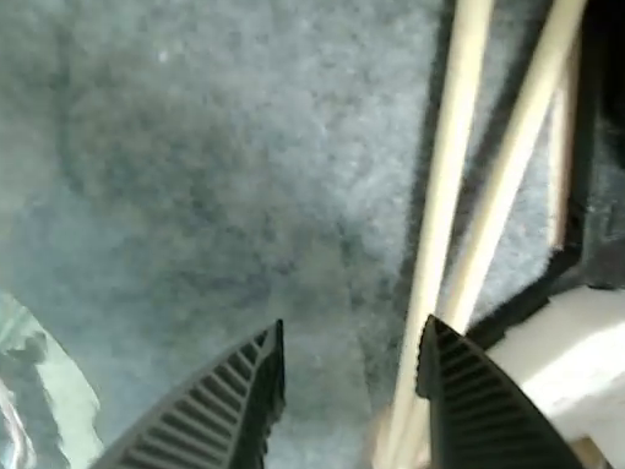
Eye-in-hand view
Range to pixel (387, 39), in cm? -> 9.6 cm.
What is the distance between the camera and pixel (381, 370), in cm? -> 14.6 cm.
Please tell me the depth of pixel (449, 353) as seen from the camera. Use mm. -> 110 mm.
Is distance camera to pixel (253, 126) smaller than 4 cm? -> Nope.
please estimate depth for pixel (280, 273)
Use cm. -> 12.0 cm.
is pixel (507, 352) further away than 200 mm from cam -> Nope.
